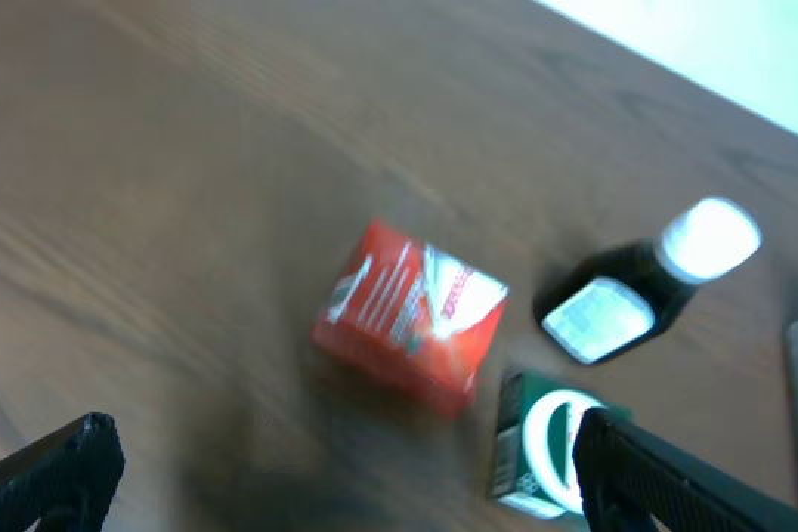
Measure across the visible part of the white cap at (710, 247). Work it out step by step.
Physical size ~ 3.0 cm
Edge pixels: (685, 211), (727, 271)
Apparent size = sqrt((727 - 685)**2 + (271 - 211)**2) = 73 px
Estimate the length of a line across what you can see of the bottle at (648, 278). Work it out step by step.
Physical size ~ 4.4 cm
Edge pixels: (631, 244), (672, 323)
Apparent size = sqrt((672 - 631)**2 + (323 - 244)**2) = 89 px
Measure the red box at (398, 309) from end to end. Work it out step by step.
Physical size ~ 8.1 cm
Edge pixels: (340, 280), (485, 354)
Apparent size = sqrt((485 - 340)**2 + (354 - 280)**2) = 163 px
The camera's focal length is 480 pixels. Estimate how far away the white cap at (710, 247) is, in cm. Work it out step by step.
Distance = focal length * physical size / apparent size = 480 * 3.0 / 73 = 19.7 cm
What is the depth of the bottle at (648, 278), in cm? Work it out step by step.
Distance = focal length * physical size / apparent size = 480 * 4.4 / 89 = 23.7 cm
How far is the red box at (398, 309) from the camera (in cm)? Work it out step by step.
Distance = focal length * physical size / apparent size = 480 * 8.1 / 163 = 23.9 cm
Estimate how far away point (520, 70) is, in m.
0.43
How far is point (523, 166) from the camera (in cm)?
36.5
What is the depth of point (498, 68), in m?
0.43
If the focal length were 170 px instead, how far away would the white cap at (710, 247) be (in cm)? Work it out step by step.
Distance = focal length * physical size / apparent size = 170 * 3.0 / 73 = 7.0 cm
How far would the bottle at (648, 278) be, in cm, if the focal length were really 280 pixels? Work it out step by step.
Distance = focal length * physical size / apparent size = 280 * 4.4 / 89 = 13.8 cm
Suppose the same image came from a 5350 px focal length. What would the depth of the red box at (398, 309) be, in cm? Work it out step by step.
Distance = focal length * physical size / apparent size = 5350 * 8.1 / 163 = 265.9 cm
